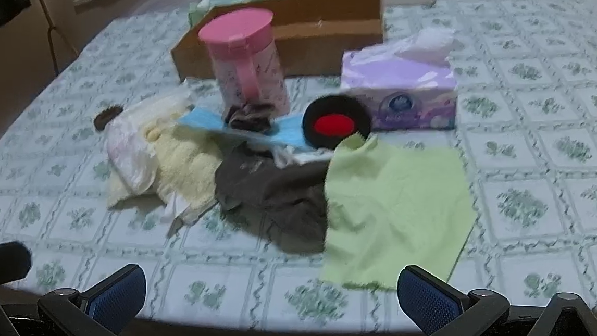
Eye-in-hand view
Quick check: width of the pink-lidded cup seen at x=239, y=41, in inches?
3.2 inches
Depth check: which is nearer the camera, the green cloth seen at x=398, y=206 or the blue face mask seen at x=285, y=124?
the green cloth
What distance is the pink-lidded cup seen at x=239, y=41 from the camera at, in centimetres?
42.2 centimetres
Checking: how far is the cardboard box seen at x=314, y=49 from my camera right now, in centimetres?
54.4 centimetres
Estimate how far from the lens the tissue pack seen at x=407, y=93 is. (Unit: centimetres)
41.2 centimetres
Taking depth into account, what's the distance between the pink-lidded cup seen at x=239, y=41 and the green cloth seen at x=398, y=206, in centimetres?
24.8 centimetres
